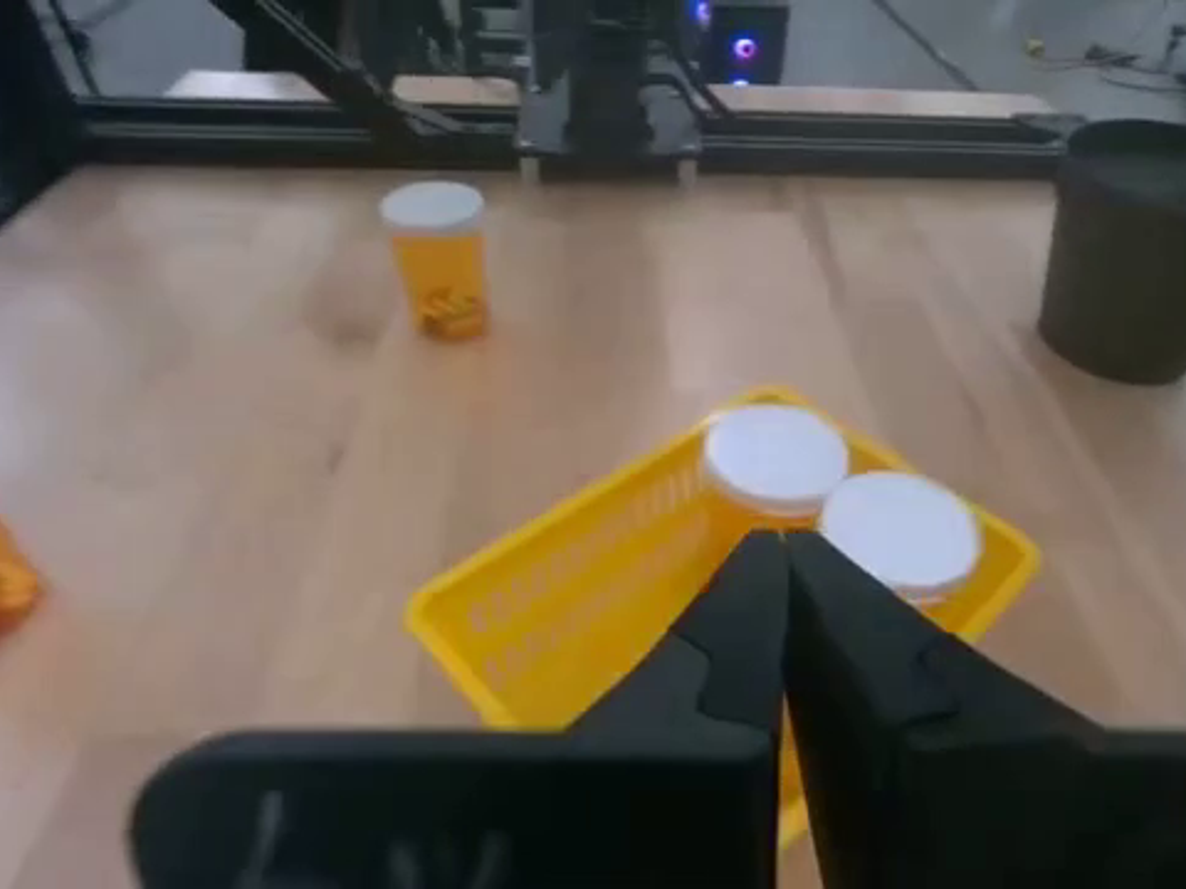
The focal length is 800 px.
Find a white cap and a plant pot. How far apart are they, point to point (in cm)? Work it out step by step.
White cap: pixel (898, 522), depth ~ 23.6 cm
Plant pot: pixel (1167, 255), depth ~ 35.3 cm
Offset in the image plane ~ 18.2 cm
Depth offset = 35.3 - 23.6 = 11.7 cm
Distance = sqrt(offset in the image plane**2 + depth offset**2) = sqrt(18.2**2 + 11.7**2) = 21.6 cm
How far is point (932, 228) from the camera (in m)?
0.54
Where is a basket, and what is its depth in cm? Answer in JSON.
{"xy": [542, 618], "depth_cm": 25.2}
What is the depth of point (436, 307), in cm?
39.4
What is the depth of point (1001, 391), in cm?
40.2
